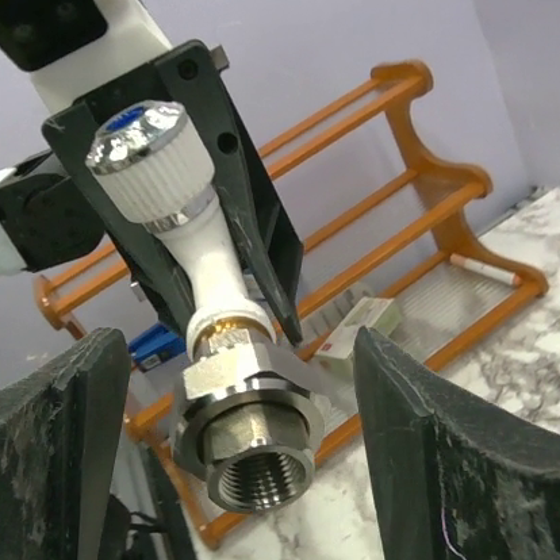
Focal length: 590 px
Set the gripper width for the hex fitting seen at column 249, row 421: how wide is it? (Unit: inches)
about 1.4 in
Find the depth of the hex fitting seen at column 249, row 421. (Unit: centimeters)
about 13.6 cm
